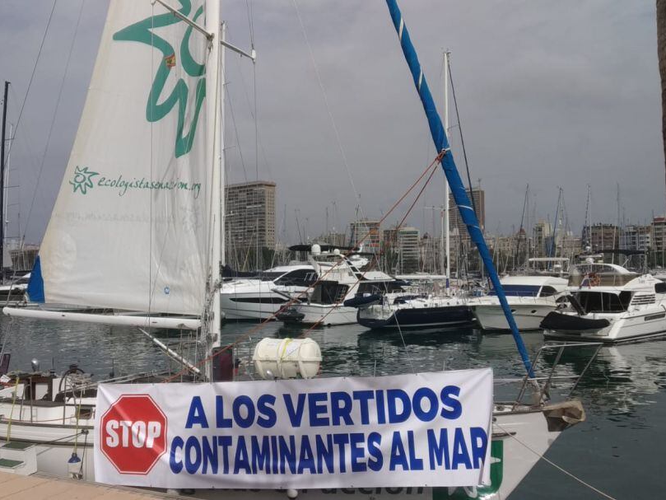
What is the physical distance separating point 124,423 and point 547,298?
3263 cm

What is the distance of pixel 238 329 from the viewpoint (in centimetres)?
3945

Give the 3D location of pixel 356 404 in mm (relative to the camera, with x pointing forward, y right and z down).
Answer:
(6499, 244, 1666)

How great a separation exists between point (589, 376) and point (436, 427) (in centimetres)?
1812

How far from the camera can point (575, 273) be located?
3663 cm

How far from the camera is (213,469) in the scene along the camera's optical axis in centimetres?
679

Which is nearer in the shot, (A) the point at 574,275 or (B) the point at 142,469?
(B) the point at 142,469

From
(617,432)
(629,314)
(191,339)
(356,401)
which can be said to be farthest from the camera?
(629,314)

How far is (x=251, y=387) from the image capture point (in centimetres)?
674

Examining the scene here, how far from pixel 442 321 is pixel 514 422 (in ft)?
95.8

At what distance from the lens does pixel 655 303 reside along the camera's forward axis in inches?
1328

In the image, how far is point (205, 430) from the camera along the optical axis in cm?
685

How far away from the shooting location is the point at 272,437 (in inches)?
262

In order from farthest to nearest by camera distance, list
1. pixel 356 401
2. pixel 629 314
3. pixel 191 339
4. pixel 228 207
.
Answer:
pixel 228 207 → pixel 629 314 → pixel 191 339 → pixel 356 401

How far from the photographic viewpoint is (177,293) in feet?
32.5

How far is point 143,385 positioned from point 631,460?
10564 millimetres

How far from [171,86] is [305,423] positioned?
6.32m

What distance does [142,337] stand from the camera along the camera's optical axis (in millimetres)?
35723

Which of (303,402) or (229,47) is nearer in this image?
(303,402)

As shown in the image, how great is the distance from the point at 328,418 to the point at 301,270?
42.2m

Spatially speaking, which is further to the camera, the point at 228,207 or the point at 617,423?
the point at 228,207

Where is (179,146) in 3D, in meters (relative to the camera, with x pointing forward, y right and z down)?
(9.90, -2.59, -1.74)

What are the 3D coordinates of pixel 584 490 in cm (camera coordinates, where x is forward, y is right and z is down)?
(1108, 452, 434)
